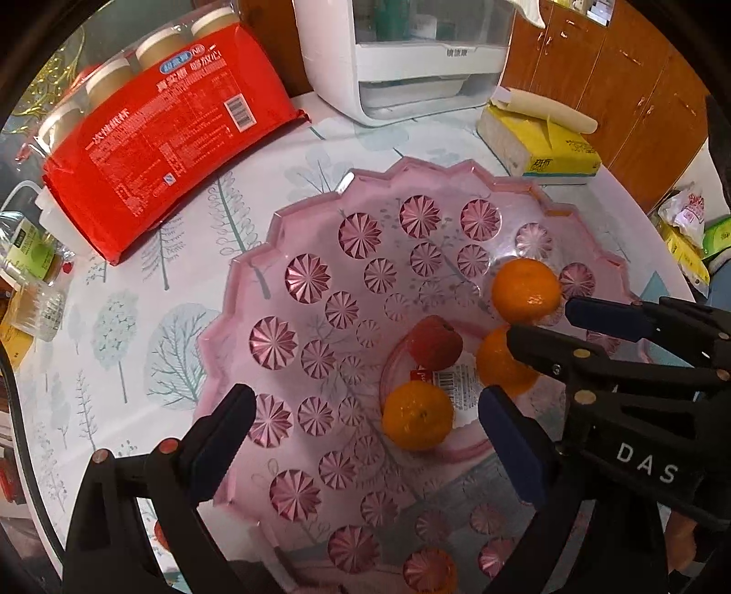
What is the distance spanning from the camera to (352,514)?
0.12 m

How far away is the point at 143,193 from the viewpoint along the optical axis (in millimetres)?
199

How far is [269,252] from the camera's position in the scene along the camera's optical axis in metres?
0.15

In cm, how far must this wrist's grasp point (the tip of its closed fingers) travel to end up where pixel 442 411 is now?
4.9

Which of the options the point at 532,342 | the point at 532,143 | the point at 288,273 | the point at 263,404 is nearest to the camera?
the point at 532,342

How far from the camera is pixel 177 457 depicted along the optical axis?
0.203 feet

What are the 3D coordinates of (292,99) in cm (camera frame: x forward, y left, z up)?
(33.2, 11.0, 32.3)

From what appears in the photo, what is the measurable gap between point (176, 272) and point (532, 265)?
29.2 centimetres

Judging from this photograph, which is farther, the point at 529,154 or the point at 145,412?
the point at 529,154

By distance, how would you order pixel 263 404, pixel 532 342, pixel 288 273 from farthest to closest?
pixel 288 273
pixel 263 404
pixel 532 342

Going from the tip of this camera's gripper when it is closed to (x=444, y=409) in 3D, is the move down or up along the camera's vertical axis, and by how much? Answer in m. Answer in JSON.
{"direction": "down", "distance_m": 0.020}

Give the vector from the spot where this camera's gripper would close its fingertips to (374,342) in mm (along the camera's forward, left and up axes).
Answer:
(55, -7, 13)

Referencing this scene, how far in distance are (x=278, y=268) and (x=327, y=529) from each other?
14.4cm

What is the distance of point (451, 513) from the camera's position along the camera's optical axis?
128 mm

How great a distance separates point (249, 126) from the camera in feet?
0.79

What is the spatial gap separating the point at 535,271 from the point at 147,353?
0.31 meters

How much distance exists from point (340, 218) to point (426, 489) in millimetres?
176

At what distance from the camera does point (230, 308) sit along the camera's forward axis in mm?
135

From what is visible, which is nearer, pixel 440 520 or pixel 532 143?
pixel 440 520

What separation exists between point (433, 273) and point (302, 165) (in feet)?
0.61

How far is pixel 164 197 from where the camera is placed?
0.715 feet

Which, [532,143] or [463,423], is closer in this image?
[463,423]

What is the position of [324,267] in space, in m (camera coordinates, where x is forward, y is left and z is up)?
(0.168, 0.024, 0.026)

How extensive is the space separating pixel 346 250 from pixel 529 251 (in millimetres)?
129

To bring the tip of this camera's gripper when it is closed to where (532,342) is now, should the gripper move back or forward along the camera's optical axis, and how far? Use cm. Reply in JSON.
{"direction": "back", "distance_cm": 2.5}

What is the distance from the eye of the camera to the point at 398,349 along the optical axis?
0.616ft

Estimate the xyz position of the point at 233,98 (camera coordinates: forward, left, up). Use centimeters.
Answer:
(20.8, 13.6, 22.2)
